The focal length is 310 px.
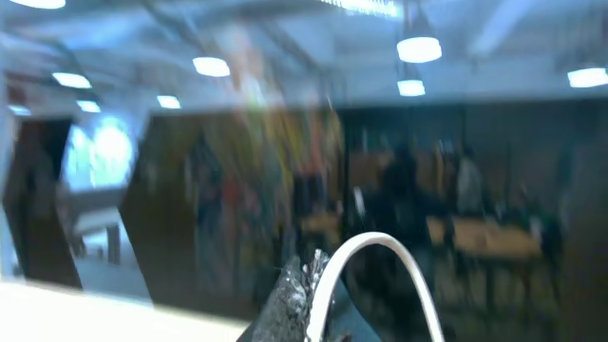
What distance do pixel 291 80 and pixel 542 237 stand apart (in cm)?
46.9

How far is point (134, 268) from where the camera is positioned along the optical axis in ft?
2.345

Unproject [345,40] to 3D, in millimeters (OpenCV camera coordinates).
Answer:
(72, -212, 503)

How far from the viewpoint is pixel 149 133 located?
0.663m

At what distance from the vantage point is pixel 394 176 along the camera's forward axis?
514 mm

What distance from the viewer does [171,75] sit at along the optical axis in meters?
0.620

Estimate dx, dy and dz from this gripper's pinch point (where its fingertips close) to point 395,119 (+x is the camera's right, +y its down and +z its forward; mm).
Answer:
(155, -118, 411)

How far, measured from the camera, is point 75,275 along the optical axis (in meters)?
0.777

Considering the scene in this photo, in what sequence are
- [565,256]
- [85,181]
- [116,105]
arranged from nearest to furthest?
[565,256] → [116,105] → [85,181]

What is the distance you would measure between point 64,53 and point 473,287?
0.917 m

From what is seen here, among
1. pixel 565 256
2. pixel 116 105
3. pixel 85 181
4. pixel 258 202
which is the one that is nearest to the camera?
pixel 565 256

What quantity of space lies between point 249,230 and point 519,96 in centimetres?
50.8

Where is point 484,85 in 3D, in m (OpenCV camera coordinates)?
(0.277, -0.128, 0.462)

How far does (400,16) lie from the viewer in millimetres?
466

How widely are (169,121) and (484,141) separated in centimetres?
58.6

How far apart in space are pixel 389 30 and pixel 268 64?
21.6 cm

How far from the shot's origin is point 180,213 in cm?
66.0

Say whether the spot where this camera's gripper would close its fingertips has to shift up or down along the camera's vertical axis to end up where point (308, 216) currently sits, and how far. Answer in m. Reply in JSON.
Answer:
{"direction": "down", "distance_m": 0.051}

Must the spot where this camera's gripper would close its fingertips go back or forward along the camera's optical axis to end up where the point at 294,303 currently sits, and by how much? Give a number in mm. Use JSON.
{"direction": "back", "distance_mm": 30}

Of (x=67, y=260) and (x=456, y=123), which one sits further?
(x=67, y=260)

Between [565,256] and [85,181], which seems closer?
[565,256]

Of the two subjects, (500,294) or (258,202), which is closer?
(500,294)

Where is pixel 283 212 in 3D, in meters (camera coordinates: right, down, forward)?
(-0.034, 0.081, 0.586)

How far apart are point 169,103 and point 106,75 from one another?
0.158m

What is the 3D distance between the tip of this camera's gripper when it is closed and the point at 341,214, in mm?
462

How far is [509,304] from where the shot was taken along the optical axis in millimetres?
475

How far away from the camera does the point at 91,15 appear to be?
59.4cm
